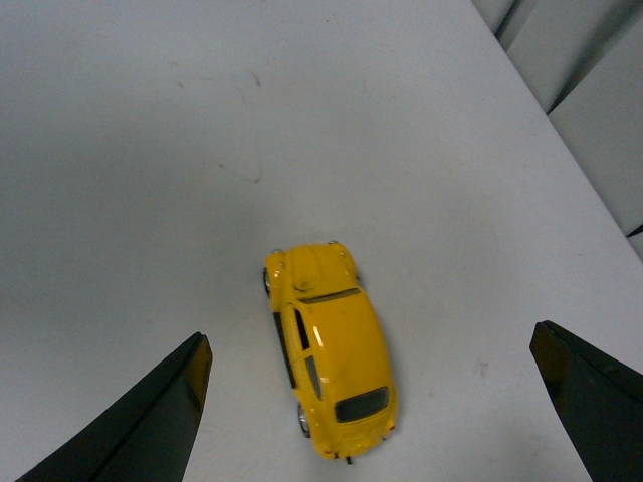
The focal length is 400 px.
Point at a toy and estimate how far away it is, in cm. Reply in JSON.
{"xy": [330, 346], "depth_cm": 17.4}
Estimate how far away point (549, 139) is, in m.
0.349
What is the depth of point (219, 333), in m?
0.205
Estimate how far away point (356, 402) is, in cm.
17.4
